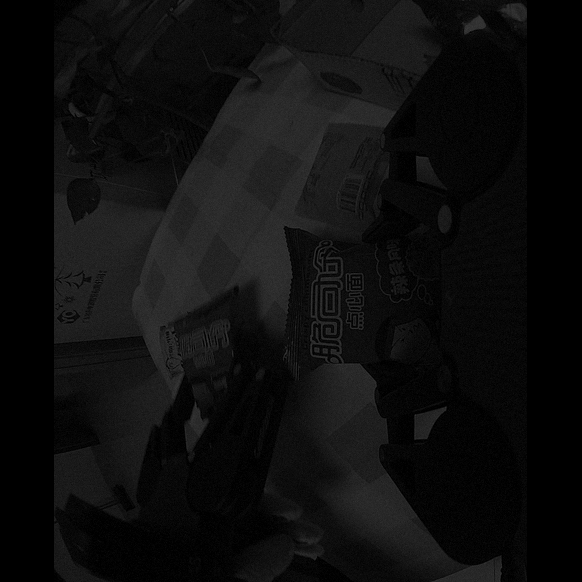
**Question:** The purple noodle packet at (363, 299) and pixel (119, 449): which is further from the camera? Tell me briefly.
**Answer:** My answer is pixel (119, 449).

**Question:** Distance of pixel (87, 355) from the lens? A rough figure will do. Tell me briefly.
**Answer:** Looks like 0.58 m.

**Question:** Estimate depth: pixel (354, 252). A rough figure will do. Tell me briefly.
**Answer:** Depth: 0.12 m.

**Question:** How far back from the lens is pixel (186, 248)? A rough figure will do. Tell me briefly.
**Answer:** Pixel (186, 248) sits about 0.31 m away.

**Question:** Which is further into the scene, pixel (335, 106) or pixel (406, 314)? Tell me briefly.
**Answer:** Pixel (335, 106) is further away.

